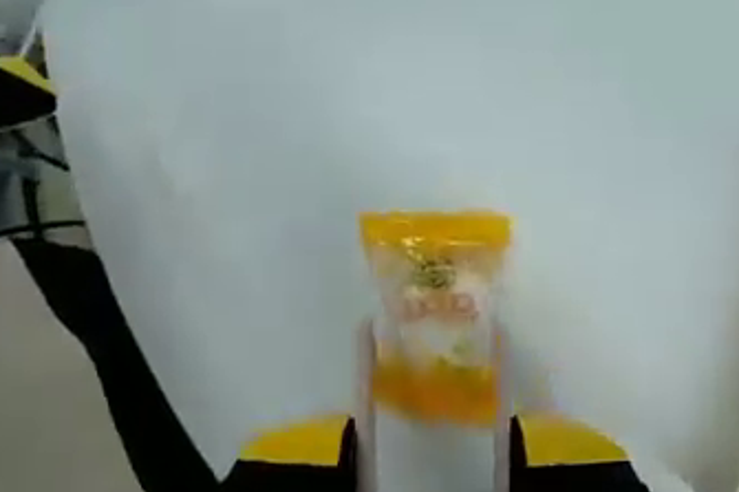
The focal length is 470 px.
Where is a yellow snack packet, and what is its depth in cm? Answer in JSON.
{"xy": [437, 261], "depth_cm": 16.0}
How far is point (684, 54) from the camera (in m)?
0.162
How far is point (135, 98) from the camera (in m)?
0.253
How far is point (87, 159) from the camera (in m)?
0.260
